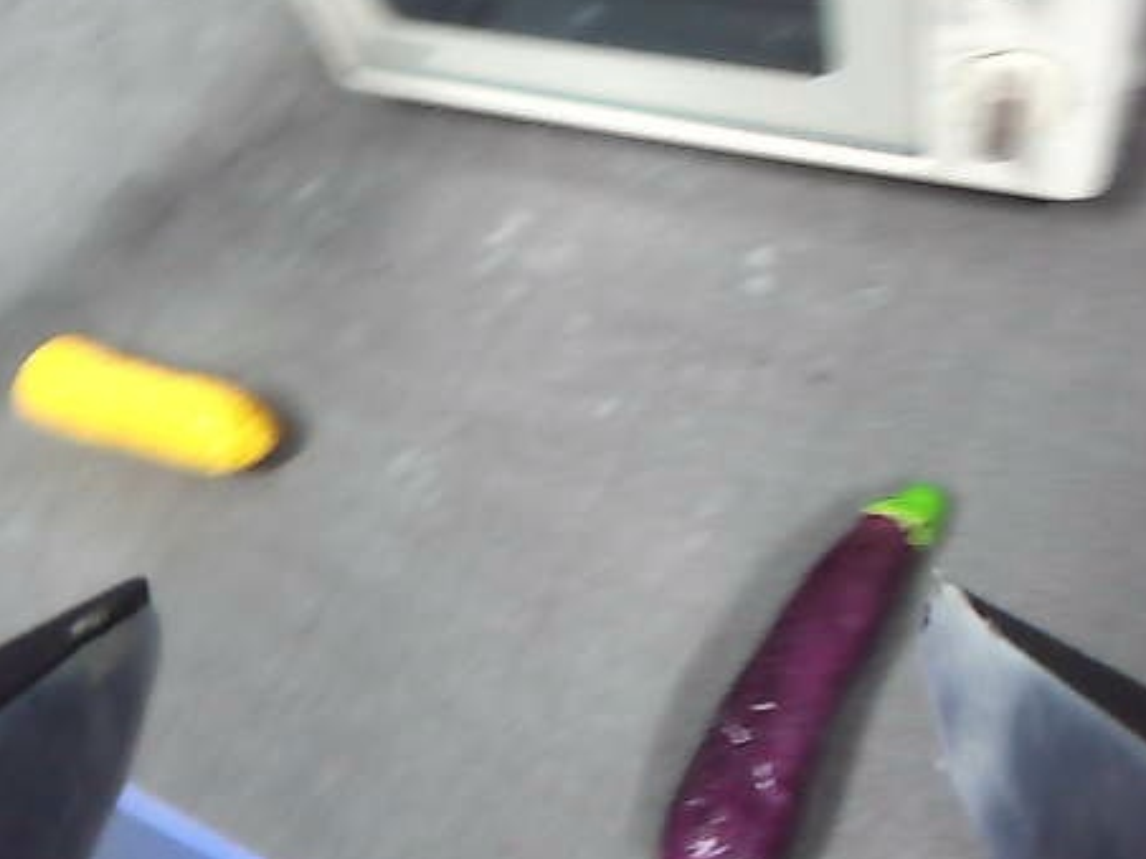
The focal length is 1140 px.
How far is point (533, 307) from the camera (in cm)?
51.3
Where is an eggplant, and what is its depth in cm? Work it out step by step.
Position in the image: (744, 789)
Opposite edges: (744, 670), (835, 712)
Apparent size = sqrt((835 - 744)**2 + (712 - 670)**2) = 100 px
True size ~ 3.0 cm
Distance from the camera = focal length * true size / apparent size = 1140 * 3.0 / 100 = 34.2 cm
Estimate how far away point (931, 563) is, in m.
0.402
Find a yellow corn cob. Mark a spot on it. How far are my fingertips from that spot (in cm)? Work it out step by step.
Where the fingertips would meet: at (542, 607), depth ~ 13.4 cm
Yellow corn cob: at (79, 388), depth ~ 50.7 cm
Forward = object depth - fingertip depth = 50.7 - 13.4 = 37.3 cm
Right of the fingertips ~ -20.5 cm
Down from the fingertips ~ -2.5 cm
Straight-line distance = sqrt(forward**2 + right**2 + down**2) = sqrt(37.3**2 + (-20.5)**2 + (-2.5)**2) = 42.6 cm
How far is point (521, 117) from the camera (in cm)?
58.3
